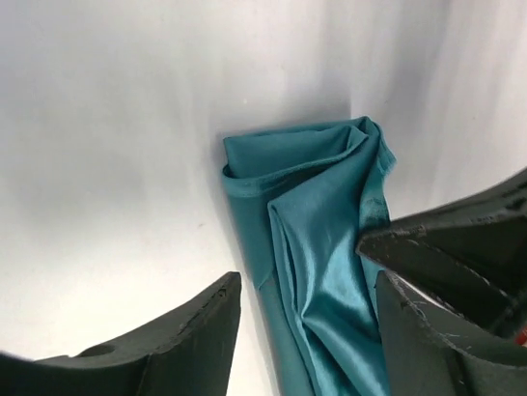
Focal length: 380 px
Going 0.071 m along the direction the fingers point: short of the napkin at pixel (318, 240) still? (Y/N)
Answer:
N.
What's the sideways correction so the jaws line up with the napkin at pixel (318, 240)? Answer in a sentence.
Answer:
It comes to 0.005 m right.
